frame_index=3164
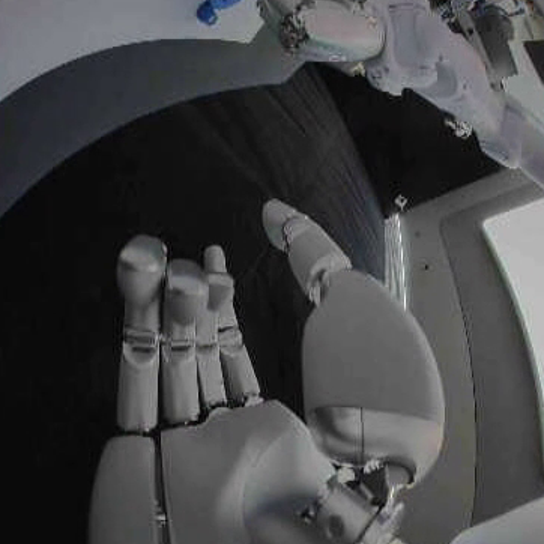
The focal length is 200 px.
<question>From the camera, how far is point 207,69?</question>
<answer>30.6 centimeters</answer>
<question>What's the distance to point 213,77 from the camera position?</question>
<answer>34.5 centimeters</answer>
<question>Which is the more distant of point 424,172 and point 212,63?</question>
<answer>point 424,172</answer>
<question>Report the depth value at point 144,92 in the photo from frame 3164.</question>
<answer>22.3 centimeters</answer>
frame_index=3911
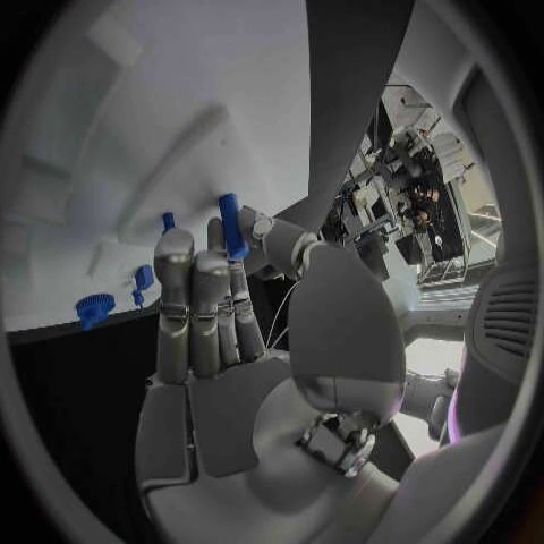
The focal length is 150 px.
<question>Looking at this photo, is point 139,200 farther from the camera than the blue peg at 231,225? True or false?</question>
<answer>false</answer>
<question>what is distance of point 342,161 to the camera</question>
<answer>16.3 centimeters</answer>
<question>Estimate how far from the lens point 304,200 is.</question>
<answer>22.6 centimeters</answer>
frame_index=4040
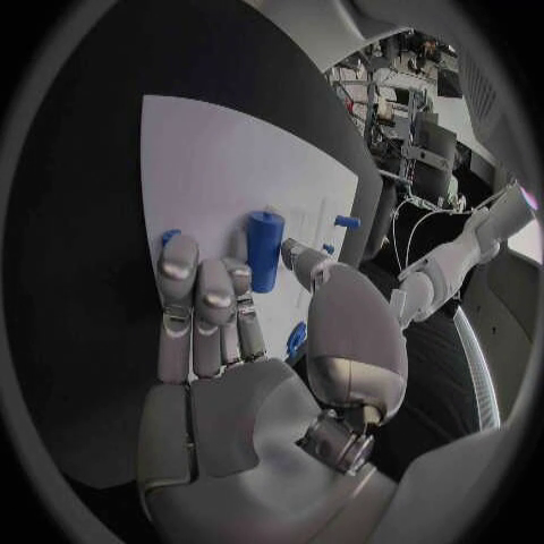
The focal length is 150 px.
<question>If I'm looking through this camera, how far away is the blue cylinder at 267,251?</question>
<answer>13.7 centimeters</answer>
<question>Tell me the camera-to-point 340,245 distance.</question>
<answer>35.6 centimeters</answer>
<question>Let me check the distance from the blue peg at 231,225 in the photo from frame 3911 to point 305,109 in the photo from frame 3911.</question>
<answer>8.7 centimeters</answer>
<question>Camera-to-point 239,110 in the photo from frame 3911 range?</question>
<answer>6.5 centimeters</answer>
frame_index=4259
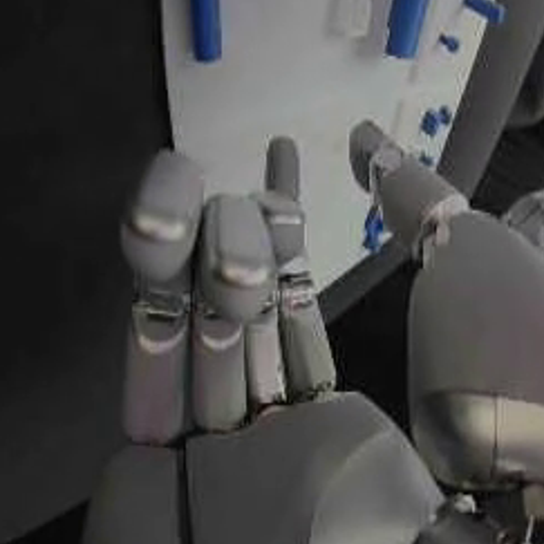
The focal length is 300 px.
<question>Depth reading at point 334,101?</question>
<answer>20.7 centimeters</answer>
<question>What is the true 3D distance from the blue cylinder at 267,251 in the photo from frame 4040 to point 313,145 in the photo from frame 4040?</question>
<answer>13.2 centimeters</answer>
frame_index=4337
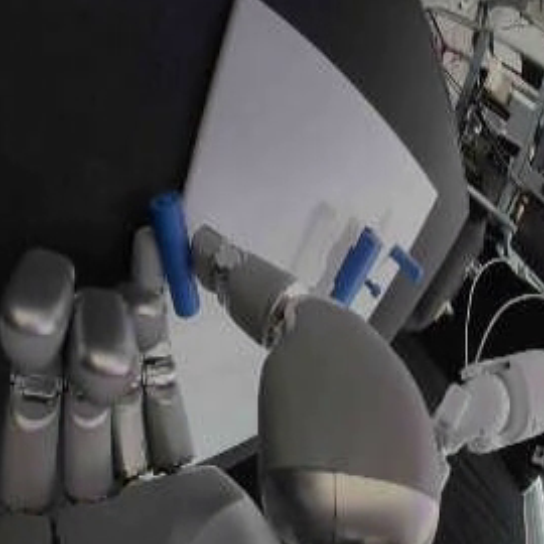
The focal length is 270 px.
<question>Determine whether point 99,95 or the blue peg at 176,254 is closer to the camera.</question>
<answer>point 99,95</answer>
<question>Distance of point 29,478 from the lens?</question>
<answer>4.7 centimeters</answer>
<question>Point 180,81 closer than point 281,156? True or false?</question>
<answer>true</answer>
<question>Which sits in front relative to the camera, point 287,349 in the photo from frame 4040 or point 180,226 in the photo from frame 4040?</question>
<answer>point 180,226 in the photo from frame 4040</answer>
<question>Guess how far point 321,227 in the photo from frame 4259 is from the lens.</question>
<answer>30.2 centimeters</answer>
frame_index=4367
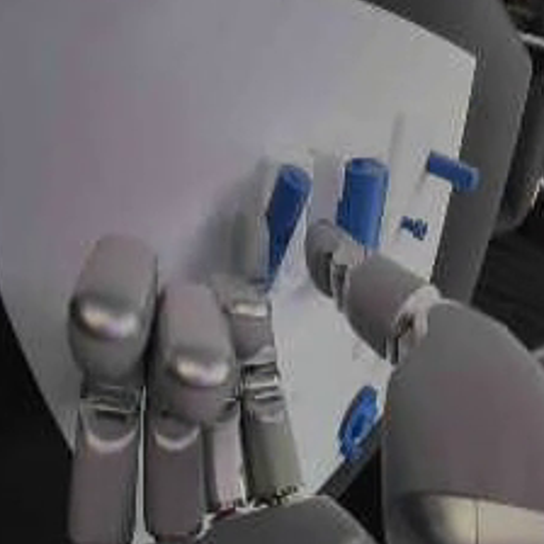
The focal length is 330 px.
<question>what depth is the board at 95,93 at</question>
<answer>9.1 centimeters</answer>
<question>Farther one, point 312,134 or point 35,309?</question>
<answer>point 312,134</answer>
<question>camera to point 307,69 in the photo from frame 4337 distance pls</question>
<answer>13.4 centimeters</answer>
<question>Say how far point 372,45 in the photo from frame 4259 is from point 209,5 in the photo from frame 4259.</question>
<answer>14.0 centimeters</answer>
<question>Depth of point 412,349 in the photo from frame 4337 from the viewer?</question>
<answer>268.8 centimeters</answer>
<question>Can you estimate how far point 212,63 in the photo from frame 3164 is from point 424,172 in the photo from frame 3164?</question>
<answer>367.5 centimeters</answer>
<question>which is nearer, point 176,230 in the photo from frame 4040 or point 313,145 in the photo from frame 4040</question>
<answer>point 176,230 in the photo from frame 4040</answer>
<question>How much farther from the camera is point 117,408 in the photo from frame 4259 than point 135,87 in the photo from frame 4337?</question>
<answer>18.5 centimeters</answer>
